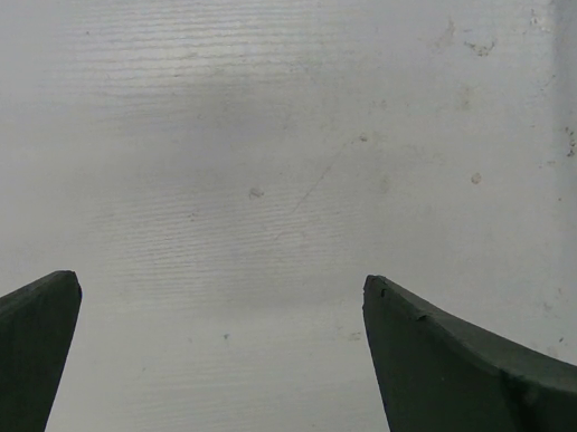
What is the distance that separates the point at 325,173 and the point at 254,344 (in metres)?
0.122

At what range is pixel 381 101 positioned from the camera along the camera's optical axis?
0.292 meters

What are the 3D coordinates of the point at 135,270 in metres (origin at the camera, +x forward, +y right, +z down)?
(0.295, -0.096, 0.035)

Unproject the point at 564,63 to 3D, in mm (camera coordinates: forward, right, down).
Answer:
(303, 160, -90)

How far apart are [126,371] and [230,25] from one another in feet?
0.748

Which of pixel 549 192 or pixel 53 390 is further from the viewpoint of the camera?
pixel 549 192

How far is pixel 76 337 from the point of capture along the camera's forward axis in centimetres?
30.1

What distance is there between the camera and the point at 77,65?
0.851 feet

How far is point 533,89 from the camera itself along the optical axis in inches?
11.98

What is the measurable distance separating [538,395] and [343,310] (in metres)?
0.261

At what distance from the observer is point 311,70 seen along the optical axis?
0.281 meters

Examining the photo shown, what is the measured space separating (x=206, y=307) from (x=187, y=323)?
0.055 feet

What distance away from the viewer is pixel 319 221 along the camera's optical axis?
30.5 centimetres

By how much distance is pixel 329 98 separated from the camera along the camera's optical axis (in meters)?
0.286

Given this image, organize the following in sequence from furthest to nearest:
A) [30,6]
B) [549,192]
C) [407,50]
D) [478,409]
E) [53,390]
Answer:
[549,192] → [407,50] → [30,6] → [53,390] → [478,409]

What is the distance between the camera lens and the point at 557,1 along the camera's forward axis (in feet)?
0.960

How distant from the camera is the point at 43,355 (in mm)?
115

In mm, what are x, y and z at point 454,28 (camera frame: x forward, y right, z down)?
(287, 93, -106)

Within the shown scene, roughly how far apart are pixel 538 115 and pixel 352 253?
139mm

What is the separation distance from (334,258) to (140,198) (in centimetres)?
12.7

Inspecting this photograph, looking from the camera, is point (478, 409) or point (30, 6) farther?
point (30, 6)

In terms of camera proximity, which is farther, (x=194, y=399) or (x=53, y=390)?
(x=194, y=399)

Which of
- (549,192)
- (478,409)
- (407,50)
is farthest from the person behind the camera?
(549,192)
